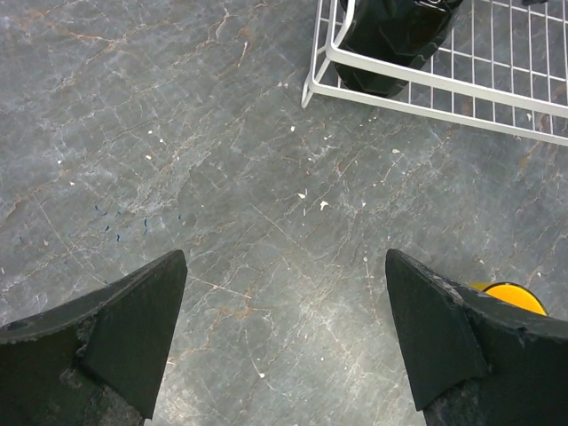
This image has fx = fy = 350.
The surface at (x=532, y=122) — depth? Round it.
45 centimeters
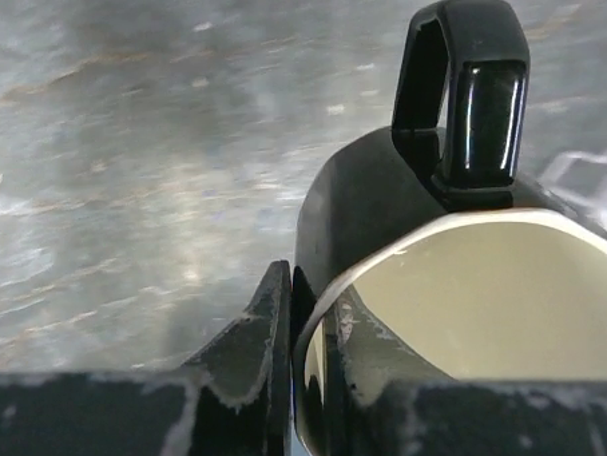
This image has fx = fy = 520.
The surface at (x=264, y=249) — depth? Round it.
28 centimeters
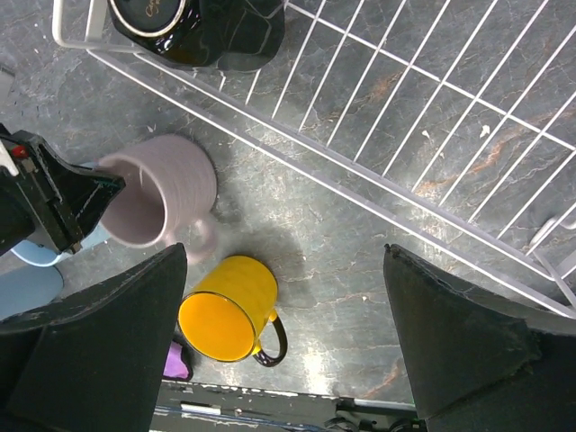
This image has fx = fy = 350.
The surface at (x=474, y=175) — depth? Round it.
31 centimeters
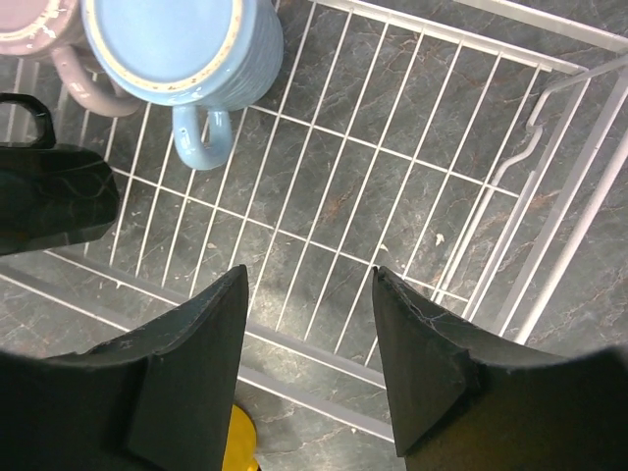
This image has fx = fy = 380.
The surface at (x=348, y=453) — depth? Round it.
38 centimeters
